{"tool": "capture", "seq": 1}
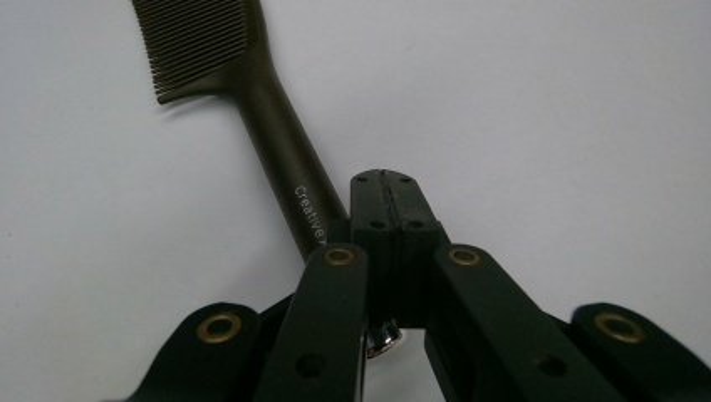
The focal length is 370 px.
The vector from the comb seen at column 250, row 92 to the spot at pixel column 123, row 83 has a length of 5.6 centimeters.
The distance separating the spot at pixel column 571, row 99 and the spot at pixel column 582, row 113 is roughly 0.8 centimeters.
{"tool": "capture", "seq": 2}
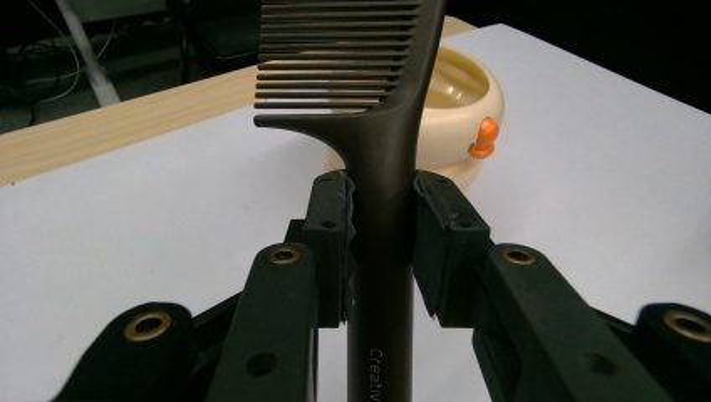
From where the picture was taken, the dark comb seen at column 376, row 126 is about 9.1 centimeters away.
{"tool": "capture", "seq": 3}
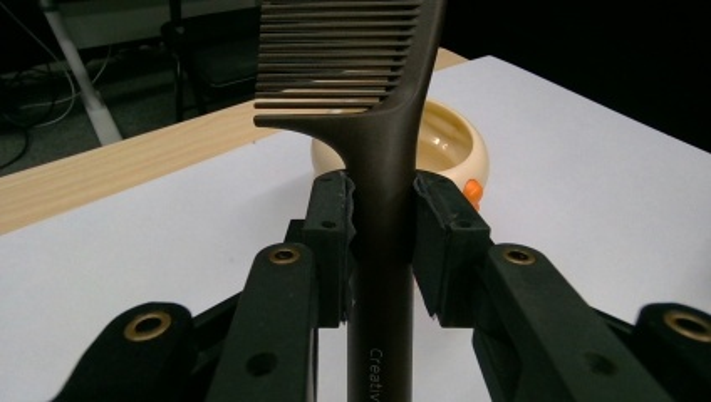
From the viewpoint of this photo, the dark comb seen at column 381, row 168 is 9.6 centimeters away.
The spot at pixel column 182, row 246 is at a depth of 25.5 centimeters.
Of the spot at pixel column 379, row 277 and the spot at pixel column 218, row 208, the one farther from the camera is the spot at pixel column 218, row 208.
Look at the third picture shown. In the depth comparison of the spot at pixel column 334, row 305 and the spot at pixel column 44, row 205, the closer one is the spot at pixel column 334, row 305.
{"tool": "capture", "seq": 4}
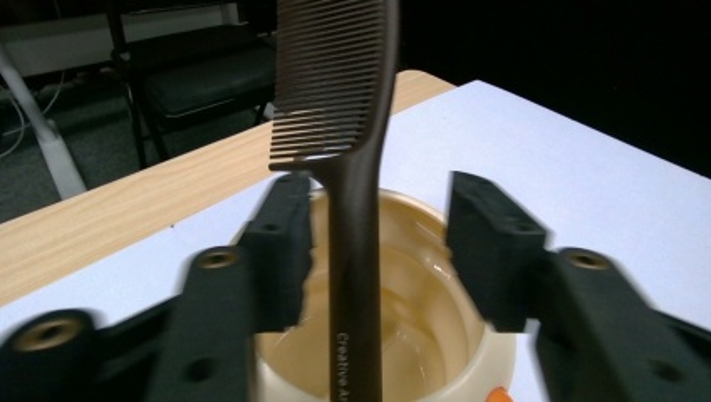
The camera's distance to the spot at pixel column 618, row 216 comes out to 29.6 centimeters.
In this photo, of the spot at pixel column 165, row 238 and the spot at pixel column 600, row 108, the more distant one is the spot at pixel column 600, row 108.
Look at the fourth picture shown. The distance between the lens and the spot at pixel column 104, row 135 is 136.6 centimeters.
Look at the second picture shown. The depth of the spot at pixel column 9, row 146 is 30.3 centimeters.
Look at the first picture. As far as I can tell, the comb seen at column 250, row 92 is 13.3 centimeters from the camera.
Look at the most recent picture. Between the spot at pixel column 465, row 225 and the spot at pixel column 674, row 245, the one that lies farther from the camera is the spot at pixel column 674, row 245.
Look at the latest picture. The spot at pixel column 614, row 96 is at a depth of 85.3 centimeters.
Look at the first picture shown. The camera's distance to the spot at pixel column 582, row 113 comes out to 15.1 centimeters.
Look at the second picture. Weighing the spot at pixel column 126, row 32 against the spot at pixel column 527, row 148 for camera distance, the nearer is the spot at pixel column 527, row 148.
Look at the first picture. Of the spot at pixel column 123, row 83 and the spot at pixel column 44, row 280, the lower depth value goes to the spot at pixel column 44, row 280.
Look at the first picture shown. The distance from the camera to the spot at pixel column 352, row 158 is 13.9 centimeters.
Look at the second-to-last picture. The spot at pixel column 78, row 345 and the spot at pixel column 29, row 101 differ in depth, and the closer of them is the spot at pixel column 78, row 345.
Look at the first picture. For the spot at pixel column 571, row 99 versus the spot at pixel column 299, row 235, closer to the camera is the spot at pixel column 299, row 235.
